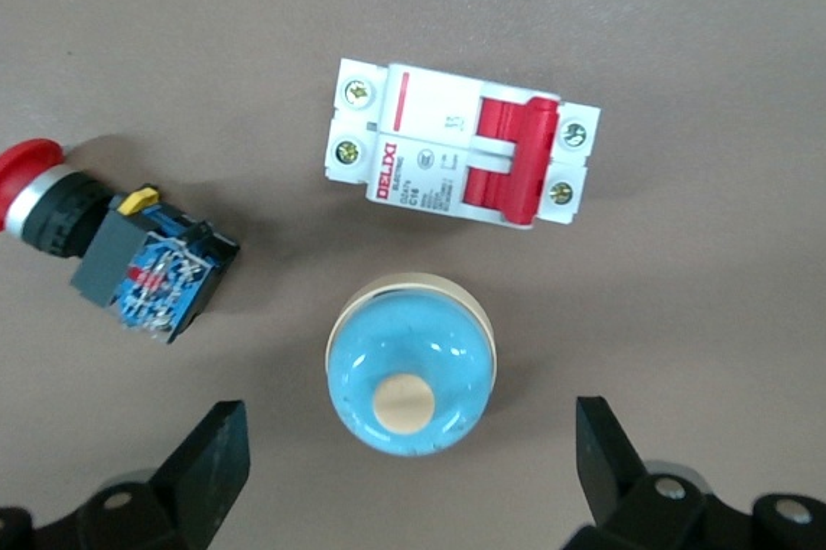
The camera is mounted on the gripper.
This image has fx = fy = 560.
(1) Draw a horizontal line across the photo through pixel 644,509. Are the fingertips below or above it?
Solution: In the photo, the fingertips are above pixel 644,509.
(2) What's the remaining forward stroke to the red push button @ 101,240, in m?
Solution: 0.024 m more.
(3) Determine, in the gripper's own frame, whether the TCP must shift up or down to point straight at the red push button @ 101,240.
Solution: Move up.
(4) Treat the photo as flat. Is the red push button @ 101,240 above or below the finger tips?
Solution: In the photo, the red push button @ 101,240 is above the finger tips.
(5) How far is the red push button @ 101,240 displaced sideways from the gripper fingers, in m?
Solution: It's 0.102 m to the left.
